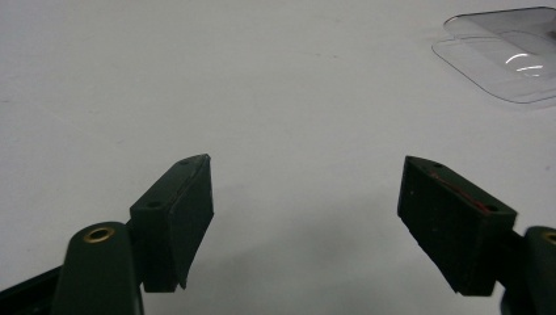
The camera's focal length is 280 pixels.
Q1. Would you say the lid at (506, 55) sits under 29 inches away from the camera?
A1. yep

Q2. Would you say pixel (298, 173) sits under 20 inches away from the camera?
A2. yep

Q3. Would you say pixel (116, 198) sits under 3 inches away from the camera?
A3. nope

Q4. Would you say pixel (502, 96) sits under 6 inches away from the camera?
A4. nope

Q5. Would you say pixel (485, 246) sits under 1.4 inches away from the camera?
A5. nope

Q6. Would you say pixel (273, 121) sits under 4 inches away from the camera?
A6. nope

